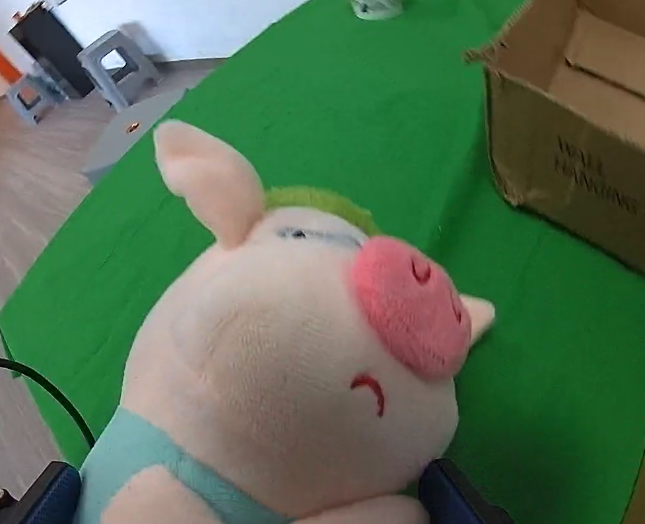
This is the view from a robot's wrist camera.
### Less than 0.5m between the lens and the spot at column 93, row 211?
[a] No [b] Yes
[b] Yes

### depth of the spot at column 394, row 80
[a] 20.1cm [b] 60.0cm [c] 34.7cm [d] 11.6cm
[c] 34.7cm

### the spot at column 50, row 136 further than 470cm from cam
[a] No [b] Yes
[a] No

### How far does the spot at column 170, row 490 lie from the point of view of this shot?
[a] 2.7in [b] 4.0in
[a] 2.7in

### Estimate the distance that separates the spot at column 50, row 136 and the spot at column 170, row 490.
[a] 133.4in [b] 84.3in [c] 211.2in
[a] 133.4in

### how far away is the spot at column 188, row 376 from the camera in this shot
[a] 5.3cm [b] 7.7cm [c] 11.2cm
[b] 7.7cm

